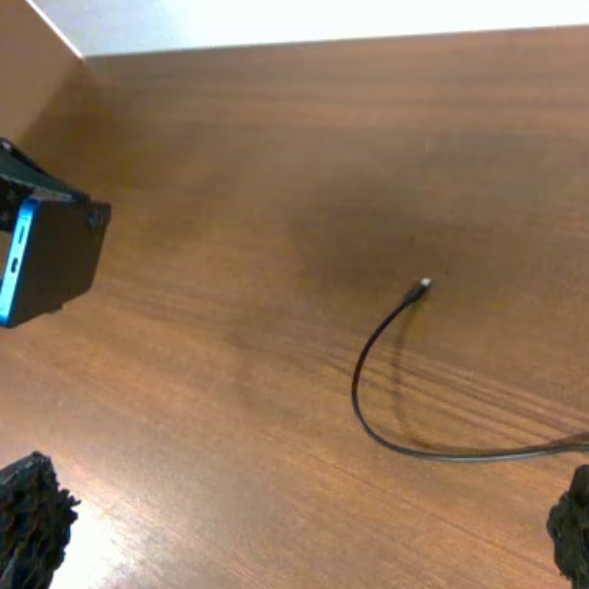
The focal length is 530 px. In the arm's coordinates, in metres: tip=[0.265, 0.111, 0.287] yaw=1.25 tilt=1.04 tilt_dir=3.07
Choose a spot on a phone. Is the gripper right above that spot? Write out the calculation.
Phone: pixel (61, 226)
Where the gripper would land: (506, 587)
Offset right in the image ≈ -0.200 m
Offset up in the image ≈ 0.181 m
Image right, in the arm's axes = (cos(yaw), sin(yaw)) = (cos(1.25), sin(1.25)) = (0.315, 0.949)
Image up, in the arm's axes = (-sin(yaw), cos(yaw)) = (-0.949, 0.315)
Move = offset right × image right + offset up × image up = -0.200 × (0.315, 0.949) + 0.181 × (-0.949, 0.315) = (-0.235, -0.133) m
Goal = tip + move = (0.265, 0.111) + (-0.235, -0.133) = (0.030, -0.022) m
Length of the move = √((-0.235)² + (-0.133)²) = 0.270 m
Lined up (within 0.02 m)? 0.270 ≥ 0.02, so no
